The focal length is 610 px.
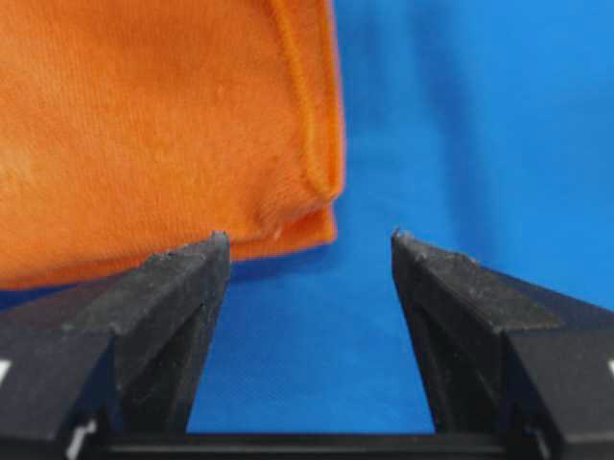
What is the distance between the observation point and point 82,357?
90mm

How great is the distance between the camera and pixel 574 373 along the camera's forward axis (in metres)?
0.087

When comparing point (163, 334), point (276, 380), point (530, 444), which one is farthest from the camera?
point (276, 380)

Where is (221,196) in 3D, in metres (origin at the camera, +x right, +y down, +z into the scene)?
(-0.028, -0.011, 0.223)

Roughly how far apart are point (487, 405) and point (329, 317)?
0.109 metres

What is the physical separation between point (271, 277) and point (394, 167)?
65 millimetres

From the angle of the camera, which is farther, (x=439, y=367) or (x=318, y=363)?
(x=318, y=363)

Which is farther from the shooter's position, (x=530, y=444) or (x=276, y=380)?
(x=276, y=380)

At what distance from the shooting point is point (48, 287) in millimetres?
236

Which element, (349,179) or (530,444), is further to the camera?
(349,179)

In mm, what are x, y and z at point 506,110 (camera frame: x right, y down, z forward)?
(83, -46, 242)

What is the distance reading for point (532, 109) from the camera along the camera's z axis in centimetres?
24.1

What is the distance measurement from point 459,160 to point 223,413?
0.430 ft

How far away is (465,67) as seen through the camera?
249 millimetres

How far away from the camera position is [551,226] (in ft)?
0.748

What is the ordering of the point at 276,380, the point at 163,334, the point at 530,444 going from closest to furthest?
1. the point at 530,444
2. the point at 163,334
3. the point at 276,380

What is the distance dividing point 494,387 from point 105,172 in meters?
0.173

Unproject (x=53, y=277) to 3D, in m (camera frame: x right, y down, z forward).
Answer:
(-0.092, 0.019, 0.230)

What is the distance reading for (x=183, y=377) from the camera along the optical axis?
0.131m

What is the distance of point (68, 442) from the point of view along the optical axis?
83 mm

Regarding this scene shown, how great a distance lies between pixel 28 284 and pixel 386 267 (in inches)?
5.36

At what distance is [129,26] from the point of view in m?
0.248

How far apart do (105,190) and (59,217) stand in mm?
19
